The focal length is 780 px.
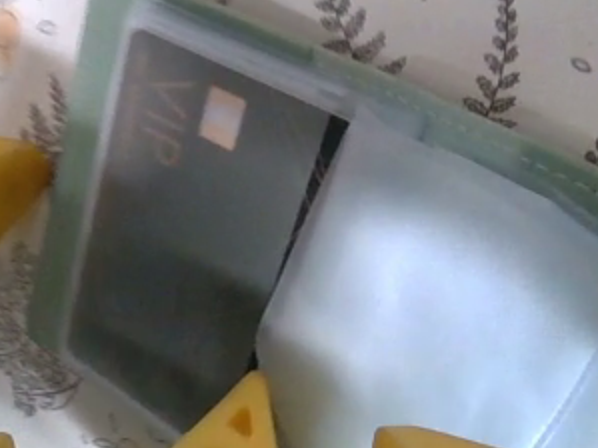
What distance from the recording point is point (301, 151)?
5.77 inches

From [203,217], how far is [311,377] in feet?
0.128

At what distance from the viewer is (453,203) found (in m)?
0.132

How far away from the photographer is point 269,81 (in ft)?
0.483

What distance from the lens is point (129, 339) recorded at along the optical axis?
18.4 cm

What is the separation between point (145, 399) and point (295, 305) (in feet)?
0.179

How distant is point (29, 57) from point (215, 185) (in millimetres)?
81

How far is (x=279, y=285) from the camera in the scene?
0.509 ft

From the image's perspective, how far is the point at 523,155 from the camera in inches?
5.17

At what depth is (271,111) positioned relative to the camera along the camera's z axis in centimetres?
14.8

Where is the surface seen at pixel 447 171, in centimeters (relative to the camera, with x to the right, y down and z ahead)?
(2.4, -0.9, 13.2)

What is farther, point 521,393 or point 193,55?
point 193,55

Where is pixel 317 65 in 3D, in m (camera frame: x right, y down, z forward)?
(0.003, -0.030, 0.149)

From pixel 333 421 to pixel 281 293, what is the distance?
2.6cm

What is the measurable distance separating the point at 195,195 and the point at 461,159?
5.8 centimetres

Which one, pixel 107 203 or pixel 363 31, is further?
pixel 107 203

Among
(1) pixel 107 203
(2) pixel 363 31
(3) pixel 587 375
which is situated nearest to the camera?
(3) pixel 587 375

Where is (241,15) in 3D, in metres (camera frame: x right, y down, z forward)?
(-0.012, -0.044, 0.162)

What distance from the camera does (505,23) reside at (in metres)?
0.134

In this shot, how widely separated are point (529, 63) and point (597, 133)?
1.6cm

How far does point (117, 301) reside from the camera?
0.183 metres

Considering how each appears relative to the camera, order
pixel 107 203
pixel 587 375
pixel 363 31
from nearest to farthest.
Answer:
pixel 587 375, pixel 363 31, pixel 107 203

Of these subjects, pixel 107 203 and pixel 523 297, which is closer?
pixel 523 297
